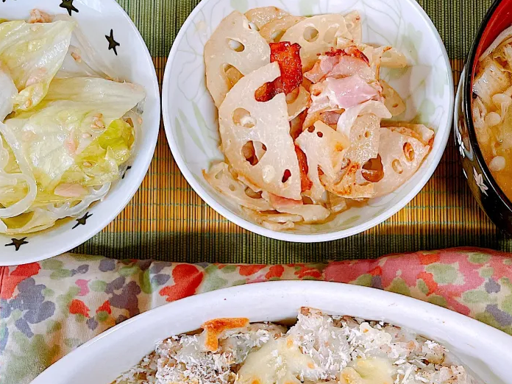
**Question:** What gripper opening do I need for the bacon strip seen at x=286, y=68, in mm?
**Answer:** around 16 mm

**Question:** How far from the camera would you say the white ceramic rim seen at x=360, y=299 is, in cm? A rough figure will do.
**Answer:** around 39 cm

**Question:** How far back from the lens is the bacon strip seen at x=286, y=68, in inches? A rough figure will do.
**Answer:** around 16 in

